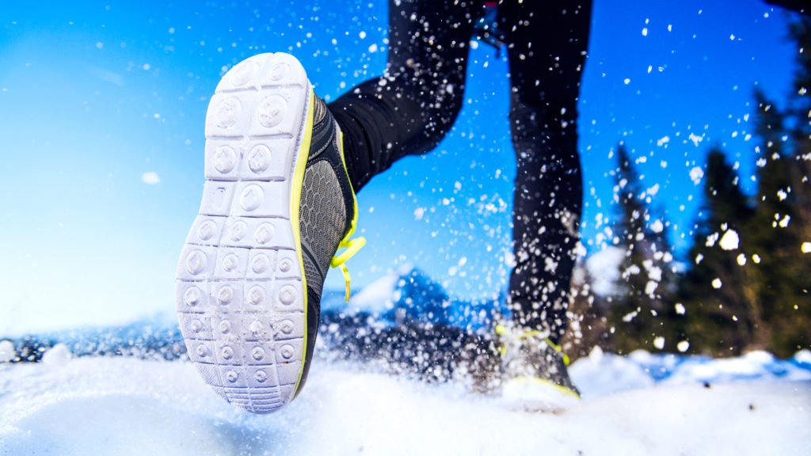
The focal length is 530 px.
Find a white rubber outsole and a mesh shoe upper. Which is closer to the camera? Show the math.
White rubber outsole: pixel (249, 237), depth: about 39.0 cm
Mesh shoe upper: pixel (323, 215), depth: about 44.6 cm
Compare the depths: 39.0 < 44.6
Closer: white rubber outsole
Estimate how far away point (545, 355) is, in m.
0.606
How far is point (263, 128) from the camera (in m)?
0.409
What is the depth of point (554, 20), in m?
0.608
